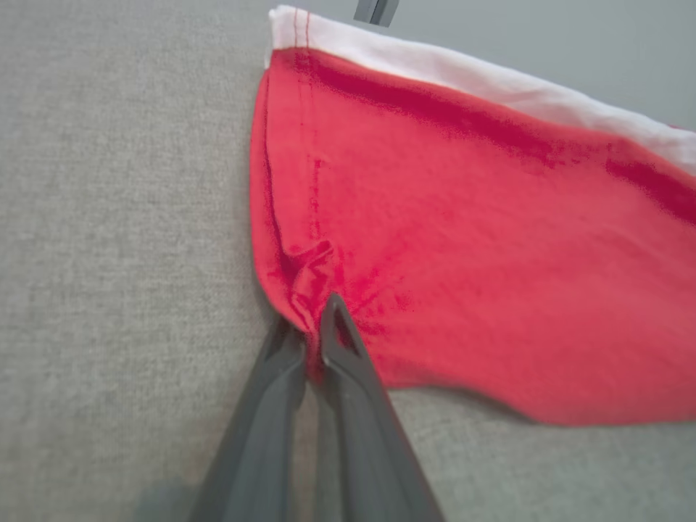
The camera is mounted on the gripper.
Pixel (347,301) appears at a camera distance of 0.100 meters.
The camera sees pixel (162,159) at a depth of 0.114 meters.
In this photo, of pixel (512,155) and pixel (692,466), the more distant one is pixel (512,155).
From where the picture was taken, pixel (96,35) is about 0.145 meters away.
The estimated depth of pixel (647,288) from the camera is 0.147 meters.
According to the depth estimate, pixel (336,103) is 0.156 meters from the camera.
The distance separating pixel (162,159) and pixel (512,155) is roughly 0.151 meters.
